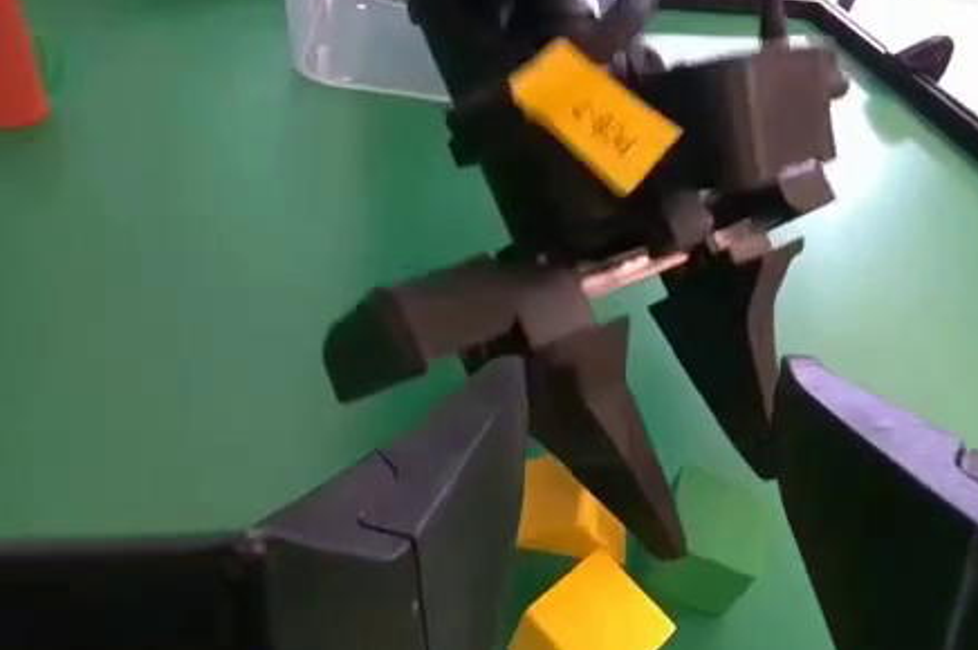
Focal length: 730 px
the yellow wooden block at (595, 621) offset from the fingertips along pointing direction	48 mm
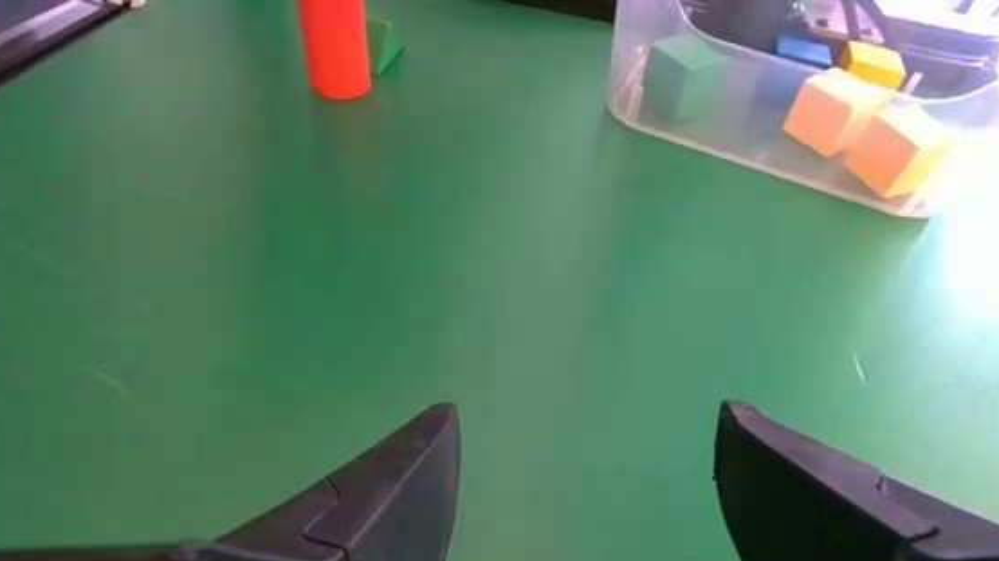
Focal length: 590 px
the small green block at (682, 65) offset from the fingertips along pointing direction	214 mm
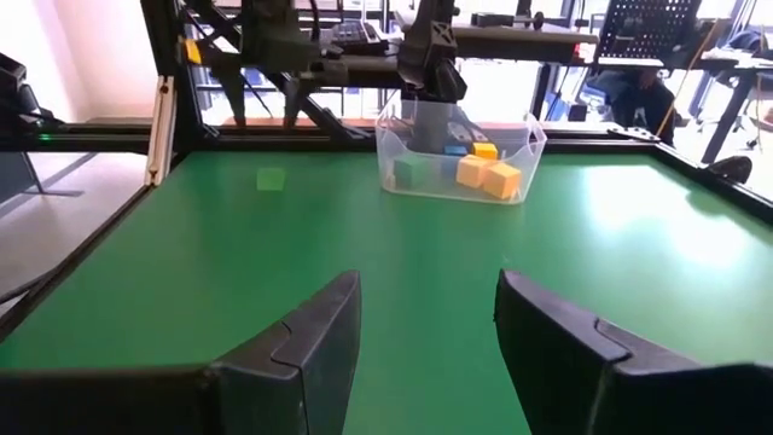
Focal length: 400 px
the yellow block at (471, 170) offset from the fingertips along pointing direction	354 mm
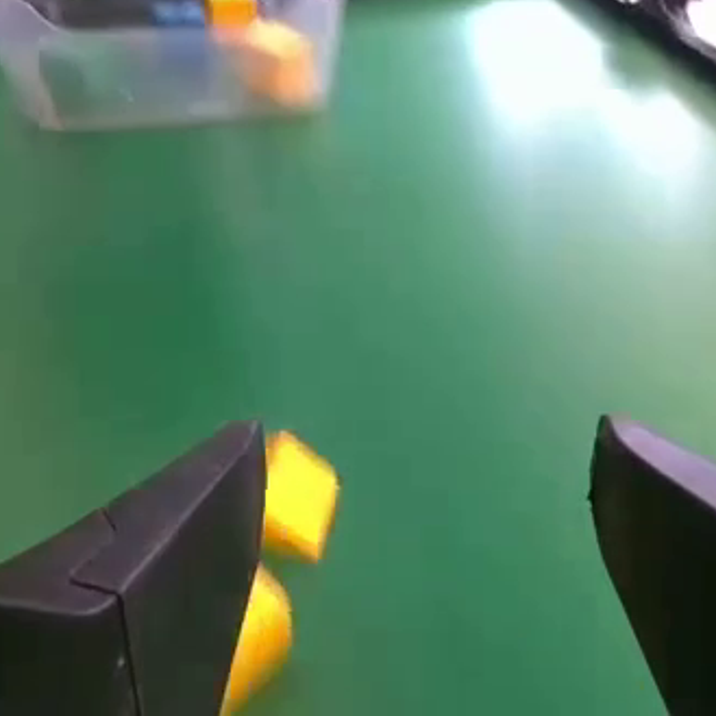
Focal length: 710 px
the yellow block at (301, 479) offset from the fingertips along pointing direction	118 mm
